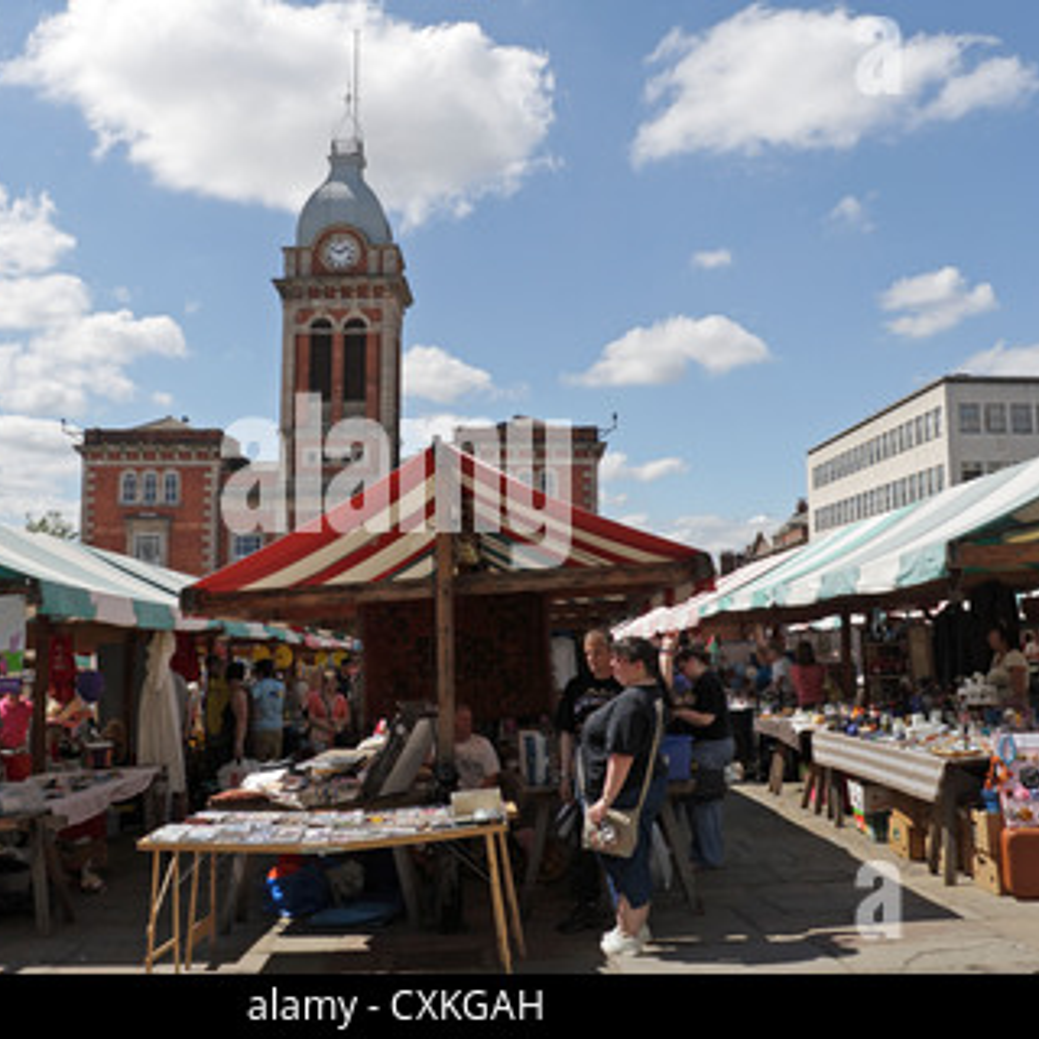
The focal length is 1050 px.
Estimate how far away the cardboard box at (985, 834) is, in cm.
691.8
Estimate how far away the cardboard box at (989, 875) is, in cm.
691.8
